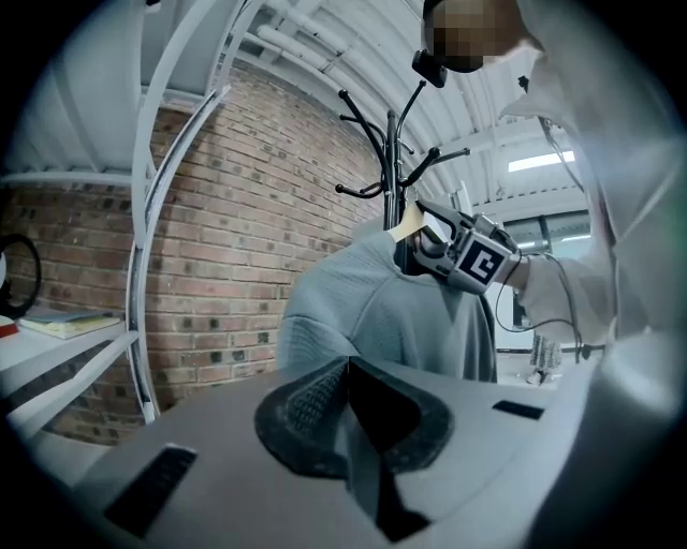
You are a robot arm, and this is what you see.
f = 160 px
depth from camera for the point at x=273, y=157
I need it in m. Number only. 0.631
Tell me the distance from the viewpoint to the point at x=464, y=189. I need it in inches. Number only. 18.2
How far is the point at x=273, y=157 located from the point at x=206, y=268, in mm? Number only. 583
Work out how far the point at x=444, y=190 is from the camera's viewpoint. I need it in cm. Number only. 190.0
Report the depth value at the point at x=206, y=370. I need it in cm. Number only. 40.9
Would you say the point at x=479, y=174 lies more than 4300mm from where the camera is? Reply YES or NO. NO
